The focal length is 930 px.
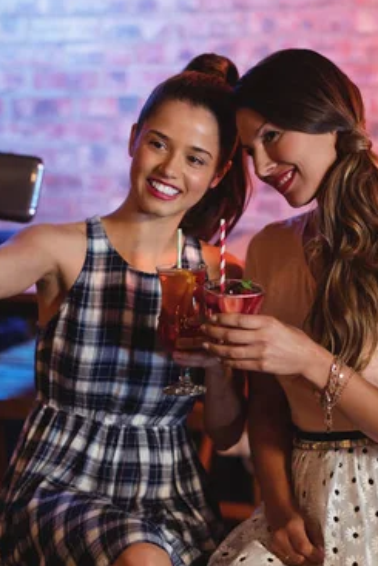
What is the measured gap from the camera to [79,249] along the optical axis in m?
2.01

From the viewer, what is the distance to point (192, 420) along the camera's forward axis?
9.32ft

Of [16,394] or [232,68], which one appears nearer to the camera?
[232,68]

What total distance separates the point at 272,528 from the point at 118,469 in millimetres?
350

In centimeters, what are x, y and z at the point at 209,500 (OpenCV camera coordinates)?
(4, 48, 205)

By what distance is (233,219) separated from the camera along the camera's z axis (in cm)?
229

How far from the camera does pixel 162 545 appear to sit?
1744 millimetres

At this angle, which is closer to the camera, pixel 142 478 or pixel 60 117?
pixel 142 478

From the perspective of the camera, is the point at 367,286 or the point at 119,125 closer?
the point at 367,286

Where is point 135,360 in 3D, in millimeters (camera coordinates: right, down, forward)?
(-118, 168, 2017)

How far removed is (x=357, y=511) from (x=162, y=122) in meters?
0.89

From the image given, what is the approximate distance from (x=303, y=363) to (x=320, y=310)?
0.22m

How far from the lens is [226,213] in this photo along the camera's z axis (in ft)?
7.43

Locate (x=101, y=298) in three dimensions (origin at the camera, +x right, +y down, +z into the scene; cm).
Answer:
(-19, 3, 201)

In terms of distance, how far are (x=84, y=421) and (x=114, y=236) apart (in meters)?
0.42

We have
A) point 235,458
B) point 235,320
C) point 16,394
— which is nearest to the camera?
point 235,320

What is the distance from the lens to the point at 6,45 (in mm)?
4281

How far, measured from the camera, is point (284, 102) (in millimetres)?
1801

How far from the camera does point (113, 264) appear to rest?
2.03 m

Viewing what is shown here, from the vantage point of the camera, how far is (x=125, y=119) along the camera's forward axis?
14.0 ft

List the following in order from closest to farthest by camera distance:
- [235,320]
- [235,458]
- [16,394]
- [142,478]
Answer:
[235,320], [142,478], [16,394], [235,458]

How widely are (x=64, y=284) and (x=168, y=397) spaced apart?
34cm

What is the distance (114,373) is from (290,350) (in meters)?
0.50
